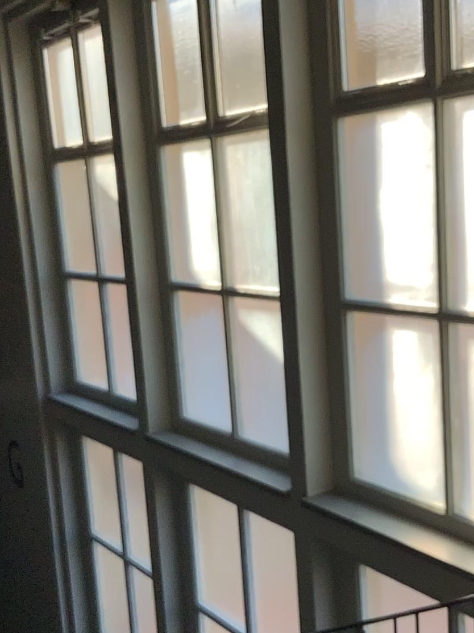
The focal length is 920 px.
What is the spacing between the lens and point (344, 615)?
434 centimetres

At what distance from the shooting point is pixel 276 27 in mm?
4052

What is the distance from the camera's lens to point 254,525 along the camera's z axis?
15.3ft

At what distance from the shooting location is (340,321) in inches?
163

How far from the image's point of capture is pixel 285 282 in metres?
4.14

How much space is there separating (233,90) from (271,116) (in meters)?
0.92

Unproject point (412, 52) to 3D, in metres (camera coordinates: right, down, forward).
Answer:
(0.74, -1.11, 3.92)

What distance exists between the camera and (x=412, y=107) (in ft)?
12.0

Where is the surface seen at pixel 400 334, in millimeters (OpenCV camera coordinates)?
(694, 74, 3890)

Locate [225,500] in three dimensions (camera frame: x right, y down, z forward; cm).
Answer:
(-6, 97, 482)

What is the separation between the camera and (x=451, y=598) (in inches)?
137

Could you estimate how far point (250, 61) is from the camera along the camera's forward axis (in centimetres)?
484

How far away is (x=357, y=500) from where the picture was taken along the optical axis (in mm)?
4132
